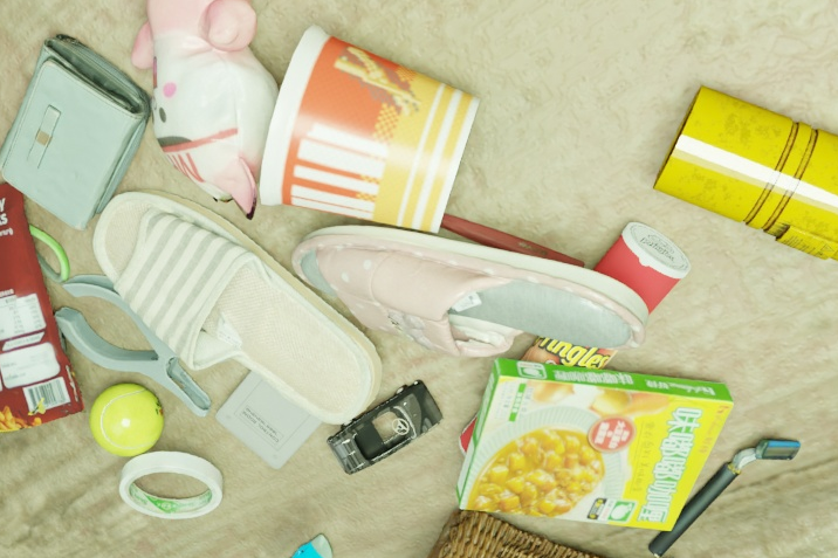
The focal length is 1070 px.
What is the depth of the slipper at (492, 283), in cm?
74.9
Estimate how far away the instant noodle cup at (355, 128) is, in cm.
73.4
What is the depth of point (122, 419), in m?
0.922
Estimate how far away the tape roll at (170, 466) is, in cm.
97.3
